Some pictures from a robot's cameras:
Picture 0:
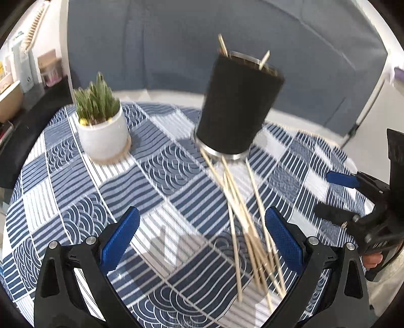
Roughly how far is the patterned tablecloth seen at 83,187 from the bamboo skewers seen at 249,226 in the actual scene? That's roughly 9.0 inches.
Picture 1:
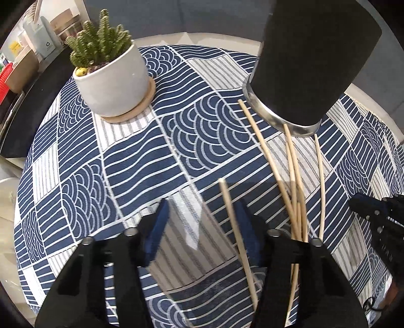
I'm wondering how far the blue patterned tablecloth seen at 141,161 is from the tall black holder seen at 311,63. About 6.7 inches.
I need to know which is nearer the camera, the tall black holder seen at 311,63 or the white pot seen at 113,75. The tall black holder is closer to the camera.
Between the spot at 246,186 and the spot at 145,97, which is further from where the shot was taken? I think the spot at 145,97.
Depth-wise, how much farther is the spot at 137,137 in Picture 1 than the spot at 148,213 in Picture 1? Estimated 1.0 inches.
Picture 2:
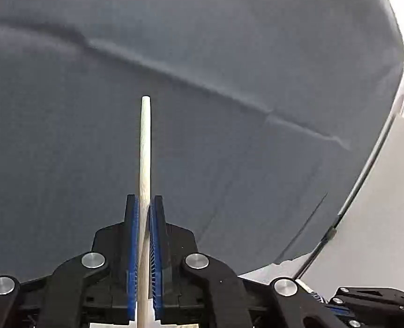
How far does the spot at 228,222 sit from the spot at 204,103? Roughly 7.4 inches in a straight line.
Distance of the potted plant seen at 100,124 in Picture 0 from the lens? Its depth is about 6.7 inches.
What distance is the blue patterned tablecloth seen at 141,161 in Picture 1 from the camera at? Estimated at 5.3 inches.
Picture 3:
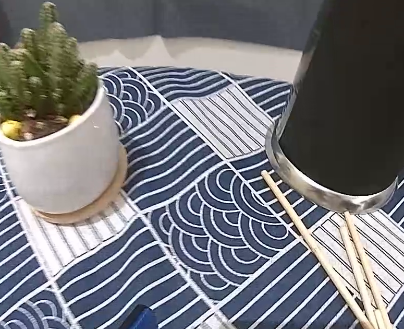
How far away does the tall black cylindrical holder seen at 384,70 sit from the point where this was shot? I'd say 5.7 inches.
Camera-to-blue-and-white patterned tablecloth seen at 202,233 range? 7.9 inches from the camera.
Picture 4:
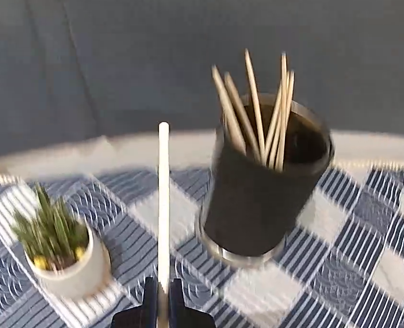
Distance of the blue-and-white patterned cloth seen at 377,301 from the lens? Looks like 11.9 inches.
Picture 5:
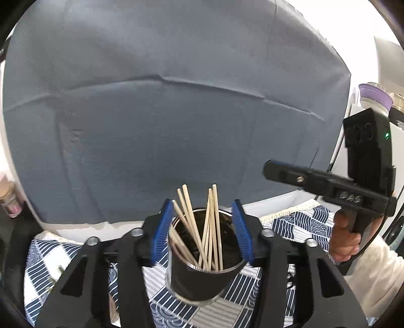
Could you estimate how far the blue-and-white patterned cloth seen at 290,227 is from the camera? It's about 14.8 inches away.
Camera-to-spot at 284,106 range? 12.1 inches from the camera.
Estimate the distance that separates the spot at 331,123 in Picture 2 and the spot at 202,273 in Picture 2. ~16.0 inches
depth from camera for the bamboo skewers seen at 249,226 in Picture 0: 7.3 inches, roughly.
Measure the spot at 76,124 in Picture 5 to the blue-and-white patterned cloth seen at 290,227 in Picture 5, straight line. ~22.2 inches
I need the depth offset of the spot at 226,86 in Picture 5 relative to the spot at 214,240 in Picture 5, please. The spot at 226,86 in Picture 5 sits 2.0 inches further back.
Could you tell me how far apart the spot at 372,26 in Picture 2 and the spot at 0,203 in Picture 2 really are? ~21.4 inches
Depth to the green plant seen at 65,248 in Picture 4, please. That's 9.1 inches.
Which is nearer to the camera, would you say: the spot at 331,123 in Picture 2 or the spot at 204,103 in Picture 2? The spot at 204,103 in Picture 2 sits closer.
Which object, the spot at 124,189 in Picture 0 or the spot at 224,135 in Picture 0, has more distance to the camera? The spot at 224,135 in Picture 0 is further away.
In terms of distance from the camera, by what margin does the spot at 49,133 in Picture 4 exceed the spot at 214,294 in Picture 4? That's about 4.0 inches.
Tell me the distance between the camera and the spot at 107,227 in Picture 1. 4.4 inches or so.
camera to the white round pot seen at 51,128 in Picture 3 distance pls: Close to 6.6 inches.
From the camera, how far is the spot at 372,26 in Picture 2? It's about 14.8 inches away.
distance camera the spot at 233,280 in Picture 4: I'd estimate 12.1 inches.
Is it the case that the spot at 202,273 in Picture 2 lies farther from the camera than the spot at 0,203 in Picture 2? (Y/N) N
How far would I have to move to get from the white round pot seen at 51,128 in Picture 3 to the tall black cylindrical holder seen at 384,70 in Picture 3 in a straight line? Estimated: 7.2 inches.
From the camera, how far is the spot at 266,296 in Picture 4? The camera is 11.7 inches from the spot at 266,296 in Picture 4.
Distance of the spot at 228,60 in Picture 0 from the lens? Approximately 6.7 inches.
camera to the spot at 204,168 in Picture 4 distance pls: 16.5 inches from the camera.
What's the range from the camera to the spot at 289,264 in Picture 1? The camera is 2.0 inches from the spot at 289,264 in Picture 1.
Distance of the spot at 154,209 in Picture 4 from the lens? Around 14.0 inches.
